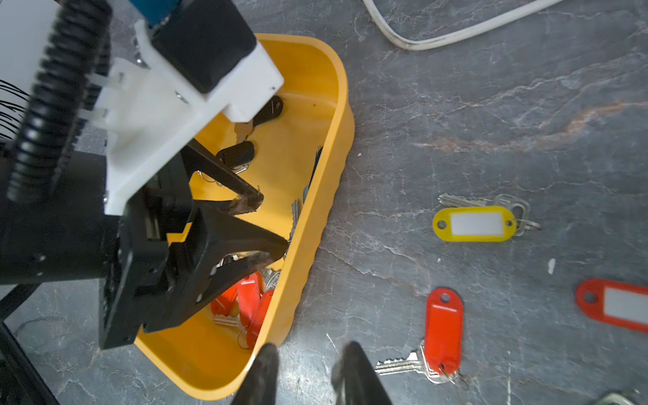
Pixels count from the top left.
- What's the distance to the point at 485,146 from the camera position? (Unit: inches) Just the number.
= 7.9
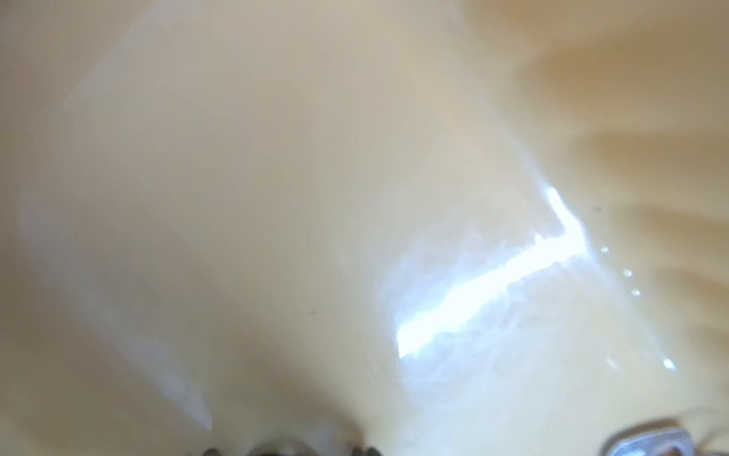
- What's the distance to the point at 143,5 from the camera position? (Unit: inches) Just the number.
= 2.6
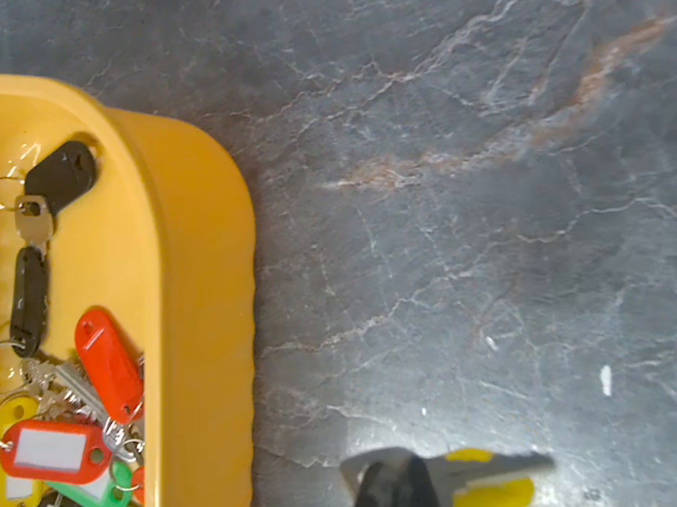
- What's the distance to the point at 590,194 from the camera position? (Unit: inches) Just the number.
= 6.0
